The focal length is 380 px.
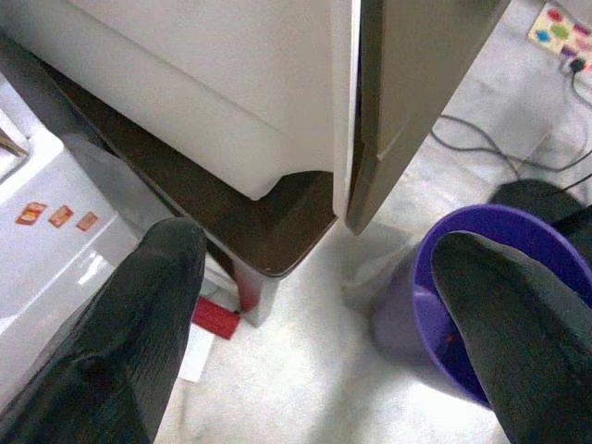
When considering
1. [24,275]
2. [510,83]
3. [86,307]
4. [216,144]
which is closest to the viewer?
[86,307]

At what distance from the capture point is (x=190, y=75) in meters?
0.191

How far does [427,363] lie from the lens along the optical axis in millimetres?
480

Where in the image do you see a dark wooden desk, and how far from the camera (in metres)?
(269,232), 0.349 metres

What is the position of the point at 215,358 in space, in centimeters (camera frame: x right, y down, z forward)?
(-15.1, 25.5, 69.8)

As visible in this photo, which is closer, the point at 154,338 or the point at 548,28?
the point at 154,338

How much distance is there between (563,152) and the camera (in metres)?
1.001

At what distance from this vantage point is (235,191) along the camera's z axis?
14.07 inches

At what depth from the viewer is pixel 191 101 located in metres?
0.220

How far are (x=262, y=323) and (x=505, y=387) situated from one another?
0.680 m

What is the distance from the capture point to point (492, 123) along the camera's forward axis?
999mm

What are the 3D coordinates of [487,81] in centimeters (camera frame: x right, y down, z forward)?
(53.3, -39.2, 104.9)

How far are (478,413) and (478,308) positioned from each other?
31.75 inches

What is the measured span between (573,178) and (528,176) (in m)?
0.131

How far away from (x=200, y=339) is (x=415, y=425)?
439mm

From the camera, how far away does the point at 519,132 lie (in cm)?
100.1

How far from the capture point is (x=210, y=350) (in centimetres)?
69.8
